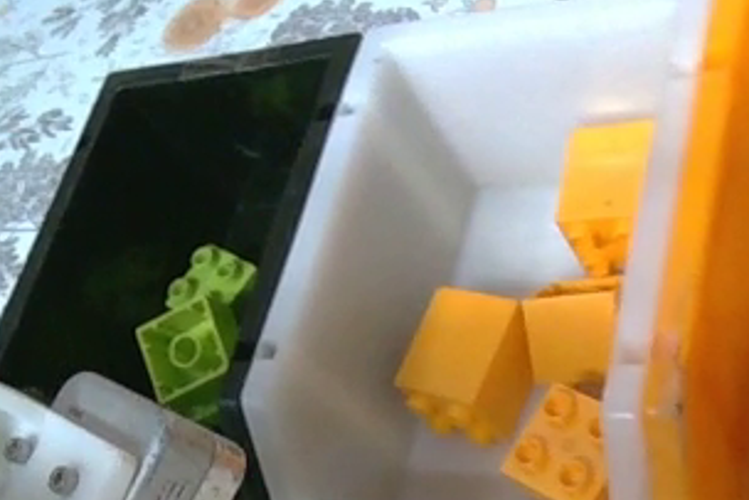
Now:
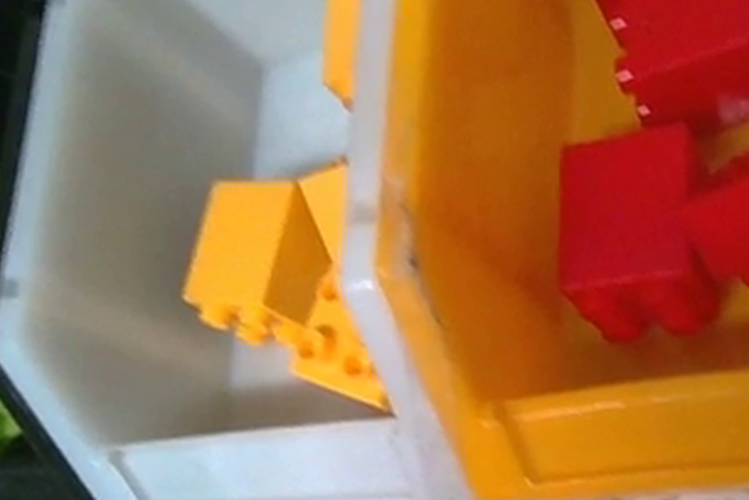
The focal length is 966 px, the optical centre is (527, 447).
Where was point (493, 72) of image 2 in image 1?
[737, 251]
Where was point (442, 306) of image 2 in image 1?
[688, 447]
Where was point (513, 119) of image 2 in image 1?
[741, 291]
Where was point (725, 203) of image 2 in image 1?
out of view
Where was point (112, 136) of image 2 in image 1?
[364, 232]
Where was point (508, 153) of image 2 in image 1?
[735, 320]
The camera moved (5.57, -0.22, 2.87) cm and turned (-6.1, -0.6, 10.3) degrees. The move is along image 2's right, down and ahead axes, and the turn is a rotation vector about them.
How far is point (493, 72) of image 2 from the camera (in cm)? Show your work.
In image 1: (737, 251)
Lens distortion: small
Corrected for the turn = (737, 251) rotated by (6.1, 0.6, -10.3) degrees = (705, 104)
Disparity in x = 705 - 493 = 212 px
Pixels from centre = 705 - 527 = 178 px
Depth = (focal length * move right - pixels from centre * move ahead) / disparity = (966 * 5.57 - 178 * 2.87) / 212 = (5380.62 - 510.86) / 212 = 4869.76 / 212 = 23.0 cm
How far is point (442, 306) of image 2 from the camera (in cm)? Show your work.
In image 1: (688, 447)
Lens distortion: small
Corrected for the turn = (688, 447) rotated by (6.1, 0.6, -10.3) degrees = (688, 314)
Disparity in x = 688 - 442 = 246 px
Pixels from centre = 688 - 527 = 161 px
Depth = (focal length * move right - pixels from centre * move ahead) / disparity = (966 * 5.57 - 161 * 2.87) / 246 = (5380.62 - 462.07) / 246 = 4918.55 / 246 = 20.0 cm
